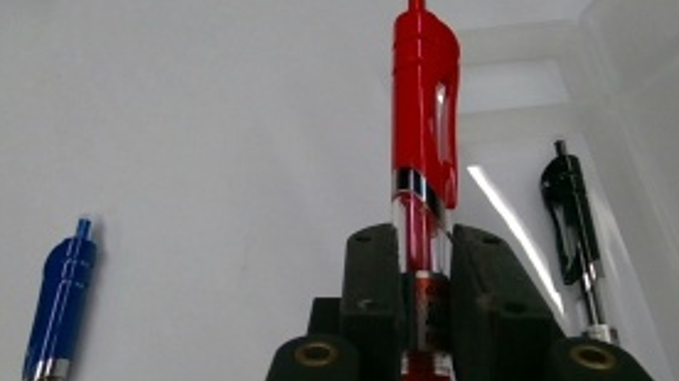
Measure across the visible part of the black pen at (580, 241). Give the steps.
Actual size ≈ 1.4 cm
Opposite edges: (556, 247), (597, 238)
Size in the image = √((597 − 556)² + (247 − 238)²) = 42 px
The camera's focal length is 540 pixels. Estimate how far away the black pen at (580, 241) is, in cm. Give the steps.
Depth = focal length × actual size ÷ size in the image = 540 × 1.4 ÷ 42 = 18.0 cm
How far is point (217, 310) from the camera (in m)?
0.189
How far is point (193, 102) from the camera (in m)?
0.228
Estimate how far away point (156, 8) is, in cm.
25.1
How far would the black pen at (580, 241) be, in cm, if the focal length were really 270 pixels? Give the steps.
Depth = focal length × actual size ÷ size in the image = 270 × 1.4 ÷ 42 = 9.0 cm
